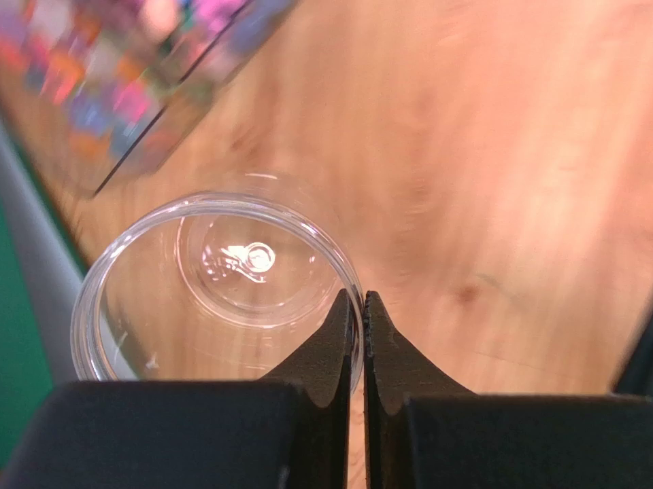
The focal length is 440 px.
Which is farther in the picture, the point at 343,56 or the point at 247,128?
the point at 247,128

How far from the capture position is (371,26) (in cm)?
24.1

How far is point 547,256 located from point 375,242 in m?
0.11

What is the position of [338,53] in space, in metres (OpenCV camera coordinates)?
(0.007, -0.107, 0.249)

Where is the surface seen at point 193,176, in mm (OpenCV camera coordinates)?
(-84, -43, 290)

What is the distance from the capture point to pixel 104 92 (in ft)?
0.90

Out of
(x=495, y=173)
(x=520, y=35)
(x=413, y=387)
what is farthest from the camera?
(x=495, y=173)

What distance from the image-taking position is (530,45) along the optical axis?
0.23m

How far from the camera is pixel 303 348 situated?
0.10 m

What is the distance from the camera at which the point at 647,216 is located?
24.5 cm

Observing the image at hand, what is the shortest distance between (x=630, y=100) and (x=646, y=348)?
6.30 inches

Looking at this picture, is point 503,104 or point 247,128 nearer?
point 503,104

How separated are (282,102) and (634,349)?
27.5cm

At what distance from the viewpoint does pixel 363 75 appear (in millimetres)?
250

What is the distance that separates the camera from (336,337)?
0.10 m

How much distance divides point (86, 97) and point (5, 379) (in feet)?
0.58

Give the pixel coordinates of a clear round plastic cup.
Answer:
(228, 276)

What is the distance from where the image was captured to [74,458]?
0.105 ft
